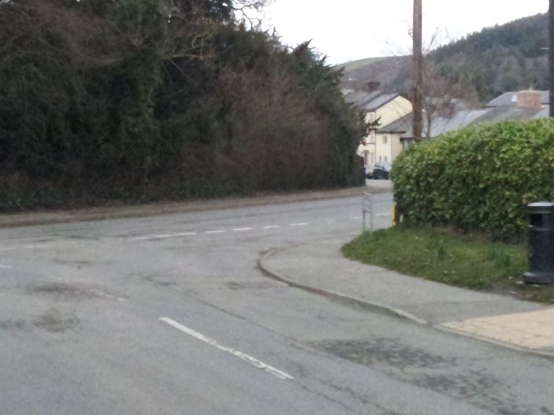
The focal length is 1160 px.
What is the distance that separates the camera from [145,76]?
3773cm

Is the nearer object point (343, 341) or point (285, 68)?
point (343, 341)

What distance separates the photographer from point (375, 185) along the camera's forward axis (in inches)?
2365

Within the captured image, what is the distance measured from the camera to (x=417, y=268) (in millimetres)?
18709

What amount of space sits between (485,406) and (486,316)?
4.79m

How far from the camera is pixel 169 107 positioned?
4212 cm

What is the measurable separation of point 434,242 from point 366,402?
35.4 feet

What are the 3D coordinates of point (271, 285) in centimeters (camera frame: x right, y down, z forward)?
(-10, 122, 1838)

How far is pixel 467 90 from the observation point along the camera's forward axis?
254ft

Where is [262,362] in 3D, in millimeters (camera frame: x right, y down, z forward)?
(-157, 1539, 11661)

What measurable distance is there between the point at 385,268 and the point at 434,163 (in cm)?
320

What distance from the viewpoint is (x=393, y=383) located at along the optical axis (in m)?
10.9

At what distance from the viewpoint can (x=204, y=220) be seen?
109 feet

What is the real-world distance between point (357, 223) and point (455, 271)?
1320 centimetres

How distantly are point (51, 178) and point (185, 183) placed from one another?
630 centimetres

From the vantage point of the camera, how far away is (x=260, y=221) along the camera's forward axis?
32365 millimetres

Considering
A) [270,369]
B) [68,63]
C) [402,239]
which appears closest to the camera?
[270,369]

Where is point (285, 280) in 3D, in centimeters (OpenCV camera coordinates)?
(13, 117, 1872)

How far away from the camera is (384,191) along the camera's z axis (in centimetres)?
4886

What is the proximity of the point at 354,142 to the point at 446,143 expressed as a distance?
30.7 meters

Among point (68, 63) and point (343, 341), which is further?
point (68, 63)

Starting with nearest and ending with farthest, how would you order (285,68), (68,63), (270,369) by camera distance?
(270,369) < (68,63) < (285,68)
